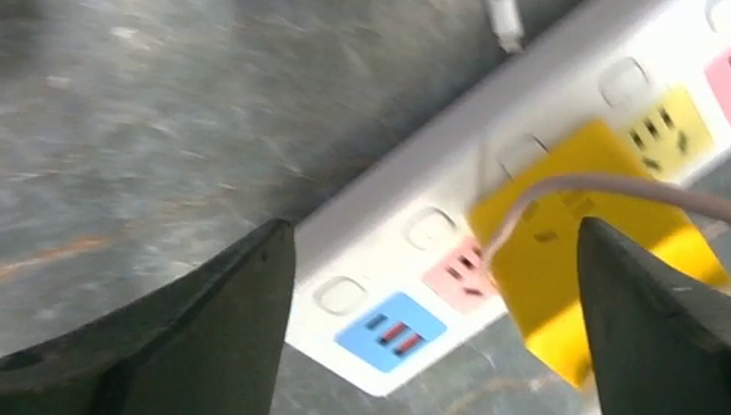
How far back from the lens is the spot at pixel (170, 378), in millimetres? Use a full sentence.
Looking through the camera, the spot at pixel (170, 378) is about 86 millimetres away.
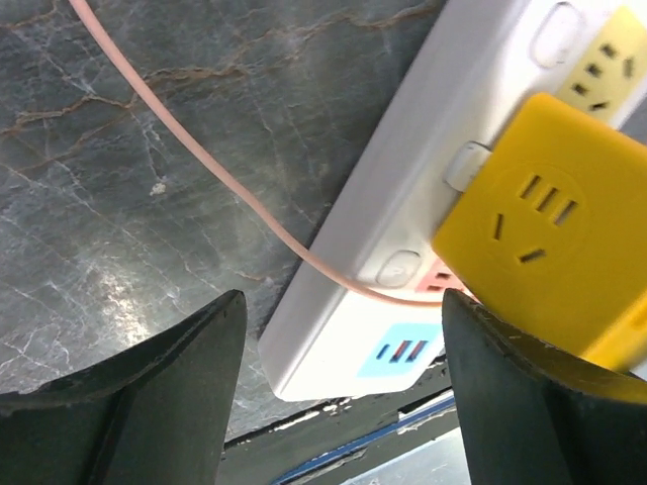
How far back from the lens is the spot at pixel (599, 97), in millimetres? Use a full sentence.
Looking through the camera, the spot at pixel (599, 97) is about 136 millimetres away.
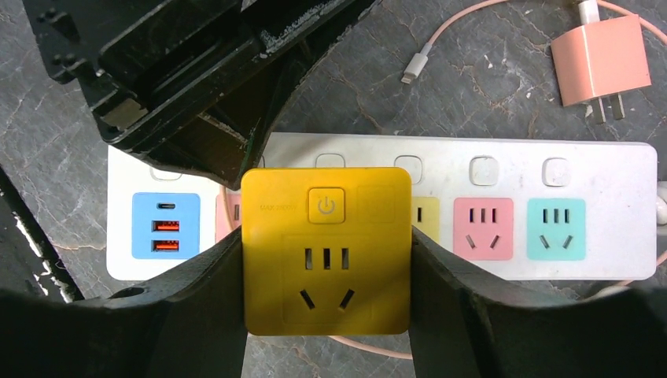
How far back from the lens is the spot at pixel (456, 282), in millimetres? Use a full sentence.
Looking through the camera, the spot at pixel (456, 282) is about 83 millimetres away.
